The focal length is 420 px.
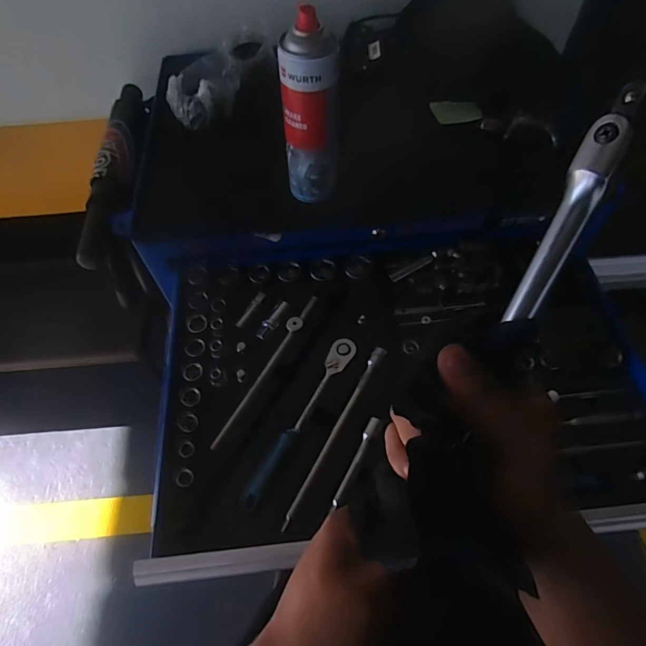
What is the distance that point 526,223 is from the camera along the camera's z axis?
60.2 centimetres

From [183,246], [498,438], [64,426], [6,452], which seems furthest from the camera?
[64,426]

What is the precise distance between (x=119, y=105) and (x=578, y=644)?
3.080ft

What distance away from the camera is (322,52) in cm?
43.1

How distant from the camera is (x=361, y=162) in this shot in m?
0.637

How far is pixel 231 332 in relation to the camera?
1.855 feet

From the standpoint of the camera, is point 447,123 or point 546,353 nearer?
point 546,353

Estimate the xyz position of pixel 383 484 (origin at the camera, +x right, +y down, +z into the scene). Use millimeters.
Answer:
(38, 102, 266)

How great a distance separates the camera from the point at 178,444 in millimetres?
484

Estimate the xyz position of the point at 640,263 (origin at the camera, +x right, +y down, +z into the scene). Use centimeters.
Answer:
(117.4, -22.1, 155.9)

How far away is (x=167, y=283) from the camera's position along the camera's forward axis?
0.594 metres

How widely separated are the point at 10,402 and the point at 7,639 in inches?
33.83

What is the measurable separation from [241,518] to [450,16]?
792mm

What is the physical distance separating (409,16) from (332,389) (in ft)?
2.035

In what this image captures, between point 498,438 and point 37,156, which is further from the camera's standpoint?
point 37,156

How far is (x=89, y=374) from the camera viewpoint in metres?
1.845

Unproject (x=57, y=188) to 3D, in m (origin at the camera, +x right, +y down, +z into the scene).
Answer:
(-0.924, -0.466, 1.466)

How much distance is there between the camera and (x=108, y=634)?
1.090 metres

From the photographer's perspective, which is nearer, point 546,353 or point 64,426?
point 546,353

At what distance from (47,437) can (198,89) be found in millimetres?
1239

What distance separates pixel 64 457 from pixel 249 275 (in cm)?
111.8

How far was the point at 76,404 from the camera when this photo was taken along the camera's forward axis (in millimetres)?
1828

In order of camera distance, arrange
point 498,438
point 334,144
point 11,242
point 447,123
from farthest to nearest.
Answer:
point 11,242, point 447,123, point 334,144, point 498,438
